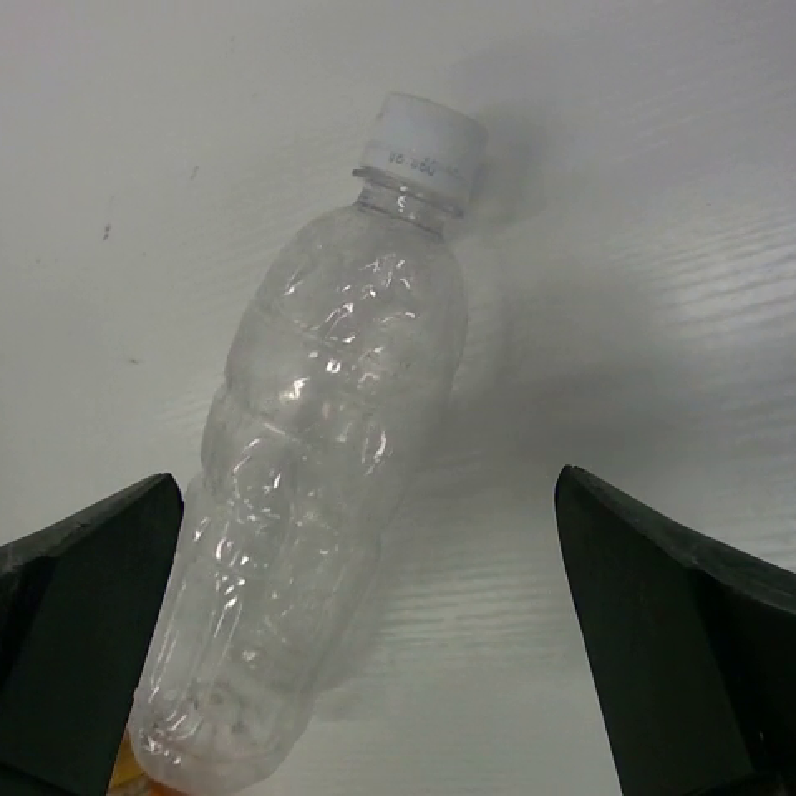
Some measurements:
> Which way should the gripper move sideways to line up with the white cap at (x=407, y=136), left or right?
right
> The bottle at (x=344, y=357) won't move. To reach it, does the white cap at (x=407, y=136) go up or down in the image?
down
